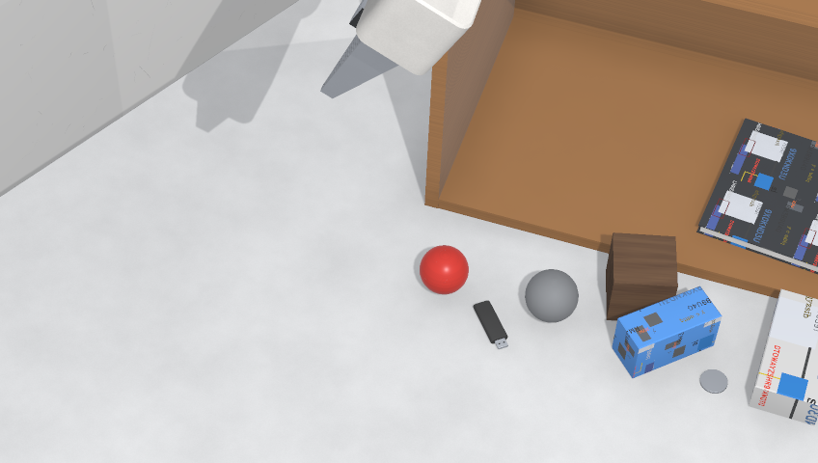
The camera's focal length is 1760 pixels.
The z-distance from the camera to the box @ (666, 332) is 1.26 m.
The camera is separated from pixel (667, 300) by 1.27 m.
The plug @ (491, 323) appears at a camera distance of 1.30 m.
The camera is separated from the block @ (640, 272) by 1.28 m.
The z-distance from the camera to the ball @ (444, 269) is 1.29 m.
The estimated depth of pixel (437, 182) from the camera is 1.35 m.
Measured from the camera, pixel (224, 340) is 1.29 m away.
